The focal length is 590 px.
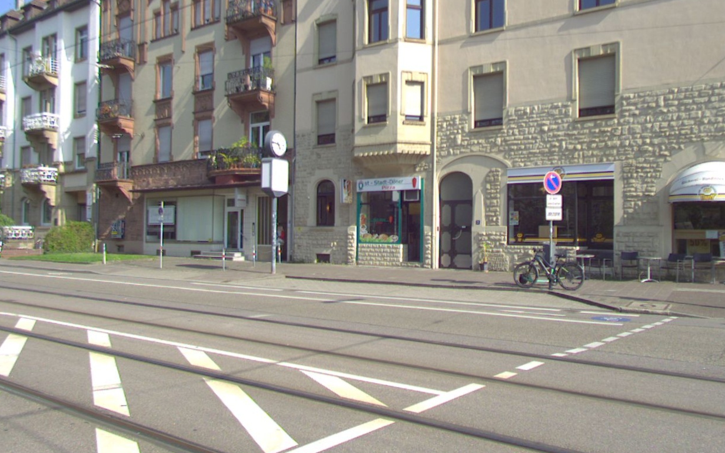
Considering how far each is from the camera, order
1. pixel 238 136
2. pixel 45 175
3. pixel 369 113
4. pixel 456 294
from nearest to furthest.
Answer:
pixel 456 294, pixel 369 113, pixel 238 136, pixel 45 175

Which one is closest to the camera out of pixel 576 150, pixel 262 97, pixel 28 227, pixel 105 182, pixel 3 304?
pixel 3 304

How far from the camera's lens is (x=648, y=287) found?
52.6ft

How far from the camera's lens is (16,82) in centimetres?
4333

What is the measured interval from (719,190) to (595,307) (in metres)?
5.78

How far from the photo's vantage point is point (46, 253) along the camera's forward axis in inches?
1324

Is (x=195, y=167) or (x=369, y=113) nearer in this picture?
(x=369, y=113)

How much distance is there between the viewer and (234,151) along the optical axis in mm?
28049

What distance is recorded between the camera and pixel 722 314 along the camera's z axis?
12157 mm

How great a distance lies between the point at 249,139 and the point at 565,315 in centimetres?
2023

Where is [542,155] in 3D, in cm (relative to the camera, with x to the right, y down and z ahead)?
(615, -235, 1990)

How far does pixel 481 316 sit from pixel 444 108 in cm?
1240

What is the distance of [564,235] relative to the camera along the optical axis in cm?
2111

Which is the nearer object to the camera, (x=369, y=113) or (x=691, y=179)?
(x=691, y=179)

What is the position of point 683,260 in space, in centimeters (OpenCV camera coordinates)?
(933, 97, 1697)

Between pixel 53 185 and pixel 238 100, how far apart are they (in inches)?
721

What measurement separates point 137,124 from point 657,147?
1086 inches

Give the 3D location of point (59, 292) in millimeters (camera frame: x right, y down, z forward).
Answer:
(-7473, 1590, 14638)

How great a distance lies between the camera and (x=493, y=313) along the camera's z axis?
1173 cm

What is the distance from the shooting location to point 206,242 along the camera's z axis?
30211mm

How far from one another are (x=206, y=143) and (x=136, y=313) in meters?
21.1

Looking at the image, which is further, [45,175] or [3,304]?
[45,175]

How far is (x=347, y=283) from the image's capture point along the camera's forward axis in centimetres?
1920
